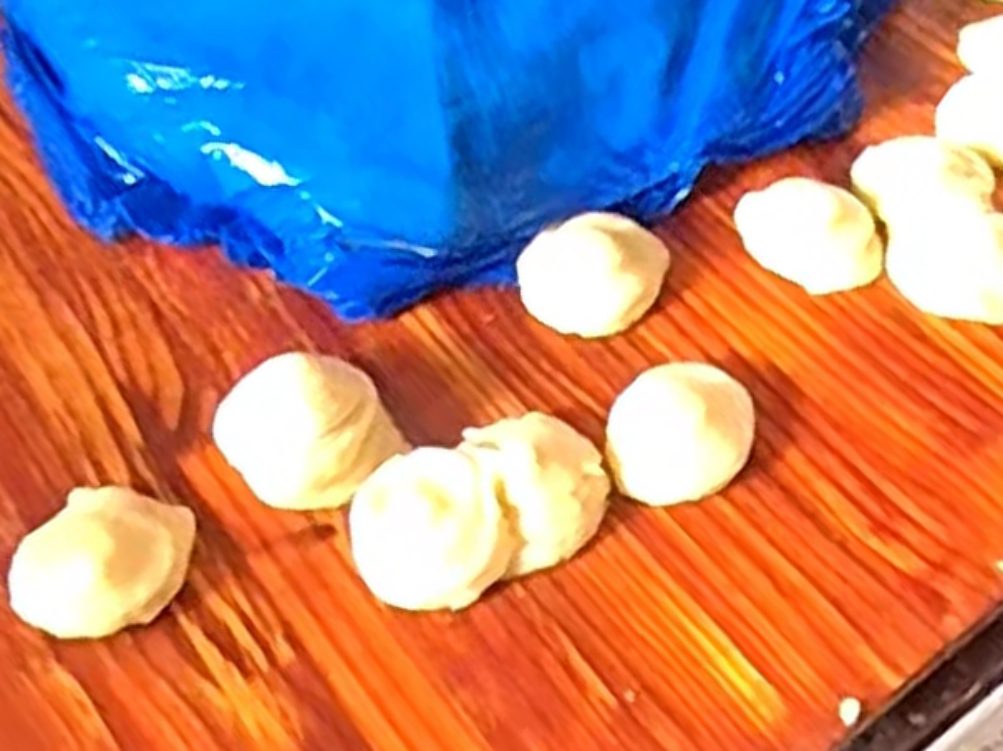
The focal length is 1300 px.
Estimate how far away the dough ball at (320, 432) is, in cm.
69.1
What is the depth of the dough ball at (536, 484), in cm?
67.7
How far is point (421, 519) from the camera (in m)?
0.64
